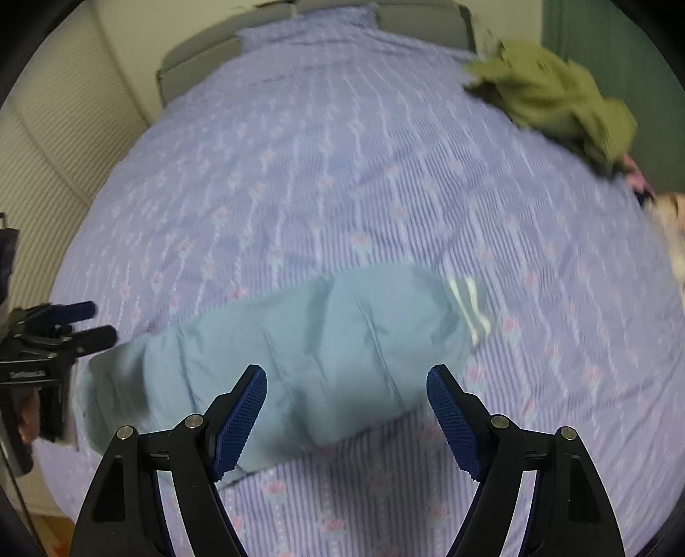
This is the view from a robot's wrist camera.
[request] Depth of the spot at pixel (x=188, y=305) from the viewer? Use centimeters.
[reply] 29.5 cm.
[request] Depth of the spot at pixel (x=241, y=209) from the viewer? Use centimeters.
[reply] 35.5 cm.
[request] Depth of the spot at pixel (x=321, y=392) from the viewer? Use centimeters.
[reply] 20.9 cm.
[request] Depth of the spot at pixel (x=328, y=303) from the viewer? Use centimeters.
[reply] 24.3 cm.
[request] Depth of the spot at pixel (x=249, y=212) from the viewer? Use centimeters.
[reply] 35.0 cm.
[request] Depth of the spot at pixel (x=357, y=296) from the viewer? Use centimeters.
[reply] 24.1 cm.
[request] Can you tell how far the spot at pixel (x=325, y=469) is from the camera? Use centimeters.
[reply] 19.9 cm.
